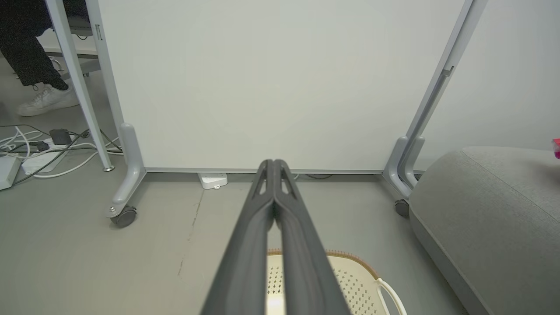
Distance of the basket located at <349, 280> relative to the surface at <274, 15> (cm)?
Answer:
66 cm.
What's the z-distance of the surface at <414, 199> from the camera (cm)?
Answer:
64 cm.
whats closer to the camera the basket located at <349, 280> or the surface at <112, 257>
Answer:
The basket located at <349, 280>.
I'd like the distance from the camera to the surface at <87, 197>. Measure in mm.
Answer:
691 mm.
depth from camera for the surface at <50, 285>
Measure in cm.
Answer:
46 cm.
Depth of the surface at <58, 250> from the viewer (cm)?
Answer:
53 cm.
